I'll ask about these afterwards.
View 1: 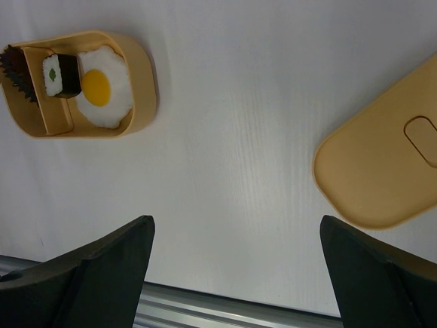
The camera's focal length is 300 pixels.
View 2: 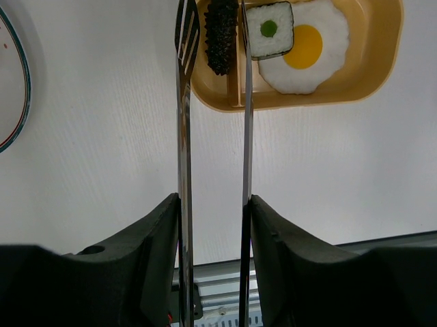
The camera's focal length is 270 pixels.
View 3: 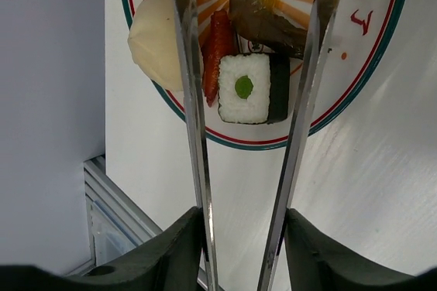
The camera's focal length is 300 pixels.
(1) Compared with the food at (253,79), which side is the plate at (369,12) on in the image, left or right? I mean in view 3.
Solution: right
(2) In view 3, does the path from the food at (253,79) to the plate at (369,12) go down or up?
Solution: up
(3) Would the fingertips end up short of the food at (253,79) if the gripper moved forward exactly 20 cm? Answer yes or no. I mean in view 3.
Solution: no
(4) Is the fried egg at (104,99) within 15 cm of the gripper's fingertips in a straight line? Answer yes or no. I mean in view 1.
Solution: no
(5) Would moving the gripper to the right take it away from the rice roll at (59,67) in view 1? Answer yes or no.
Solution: yes
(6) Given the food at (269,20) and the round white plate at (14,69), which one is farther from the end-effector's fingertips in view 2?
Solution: round white plate
